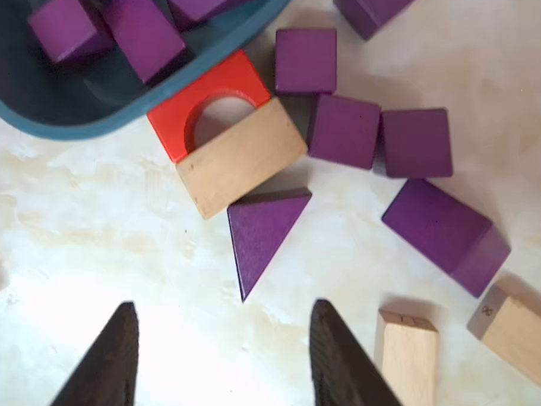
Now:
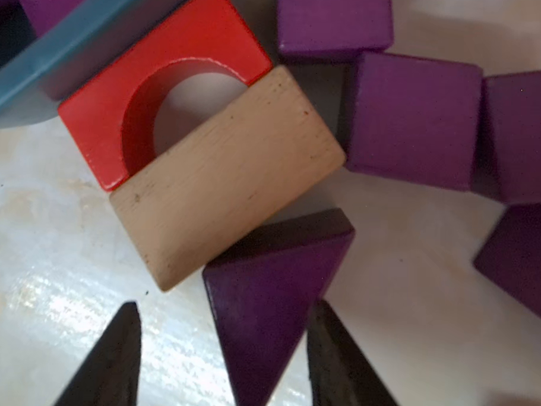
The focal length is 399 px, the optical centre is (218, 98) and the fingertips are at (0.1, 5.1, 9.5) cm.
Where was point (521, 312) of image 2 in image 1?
[407, 248]
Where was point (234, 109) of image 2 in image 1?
[248, 120]
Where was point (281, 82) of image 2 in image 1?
[275, 107]
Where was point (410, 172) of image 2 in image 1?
[341, 158]
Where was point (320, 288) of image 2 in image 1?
[292, 224]
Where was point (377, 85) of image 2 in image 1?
[326, 111]
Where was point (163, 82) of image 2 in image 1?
[205, 101]
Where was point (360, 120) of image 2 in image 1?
[316, 130]
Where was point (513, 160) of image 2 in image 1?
[394, 155]
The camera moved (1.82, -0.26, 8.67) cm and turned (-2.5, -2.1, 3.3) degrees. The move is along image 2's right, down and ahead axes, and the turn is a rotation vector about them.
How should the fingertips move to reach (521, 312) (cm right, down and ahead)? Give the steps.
In image 1: (407, 248)
Lens distortion: small
Without the rotation = (407, 248) rotated by (2.5, 2.1, -3.3) degrees = (430, 220)
Disparity in y = 220 − 312 = -92 px
Pixels from centre = 220 − 98 = 122 px
Depth = (focal length × move down − pixels from centre × move ahead) / disparity = (399 × (-0.26) − 122 × 8.67) / (-92) = (-103.74 − 1057.74) / (-92) = -1161.48 / (-92) = 12.6 cm
Right of the camera ≈ 9.6 cm
Down from the camera ≈ 6.3 cm
From the fingertips = (right, down, depth) − fingertips = (9.6, 6.3, 12.6) − (0.1, 5.1, 9.5) = (9.5, 1.2, 3.1) cm
Is that point where the fingertips would close? no
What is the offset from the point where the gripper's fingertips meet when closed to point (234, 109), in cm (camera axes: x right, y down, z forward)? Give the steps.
In image 1: (248, 120)
Lens distortion: small
Without the rotation = (248, 120) rotated by (2.5, 2.1, -3.3) degrees = (263, 100)
Disparity in x = 263 − 234 = 29 px
Pixels from centre = 263 − 218 = 45 px
Depth = (focal length × move right − pixels from centre × move ahead) / disparity = (399 × 1.82 − 45 × 8.67) / 29 = (726.18 − 390.15) / 29 = 336.03 / 29 = 11.6 cm
Right of the camera = (x − centre x) × depth / focal length = (234 − 218) × 11.6 / 399 = 0.5 cm
Down from the camera = (y − centre y) × depth / focal length = (109 − 98) × 11.6 / 399 = 0.3 cm
From the fingertips = (right, down, depth) − fingertips = (0.5, 0.3, 11.6) − (0.1, 5.1, 9.5) = (0.4, -4.8, 2.1) cm
Is that point where the fingertips would close? no
